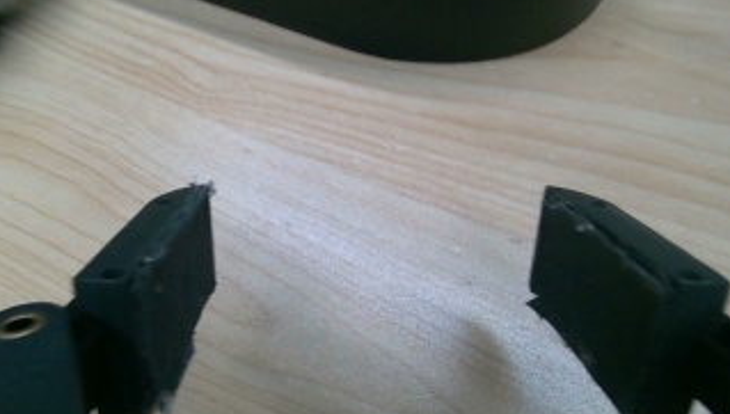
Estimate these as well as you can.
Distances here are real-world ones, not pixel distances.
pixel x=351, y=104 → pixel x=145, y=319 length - 10.6 centimeters
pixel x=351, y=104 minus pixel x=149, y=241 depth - 8.3 centimeters
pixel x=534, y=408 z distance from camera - 11.1 centimeters
